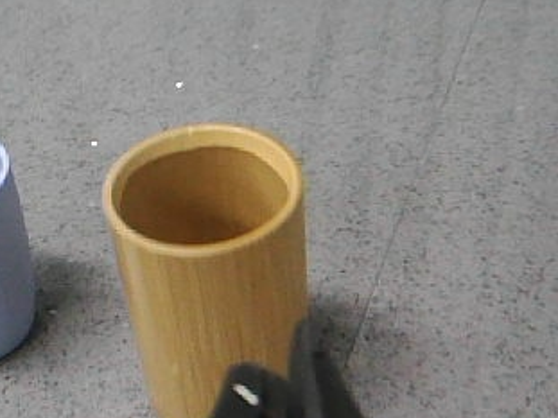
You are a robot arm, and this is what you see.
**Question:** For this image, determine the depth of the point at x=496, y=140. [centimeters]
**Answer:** Roughly 57.7 cm from the viewpoint.

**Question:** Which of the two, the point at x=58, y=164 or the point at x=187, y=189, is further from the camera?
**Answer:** The point at x=58, y=164 is further away.

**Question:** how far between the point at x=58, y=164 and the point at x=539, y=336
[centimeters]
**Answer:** The distance is about 32.3 cm.

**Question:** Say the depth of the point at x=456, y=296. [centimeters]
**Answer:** It's about 47.5 cm away.

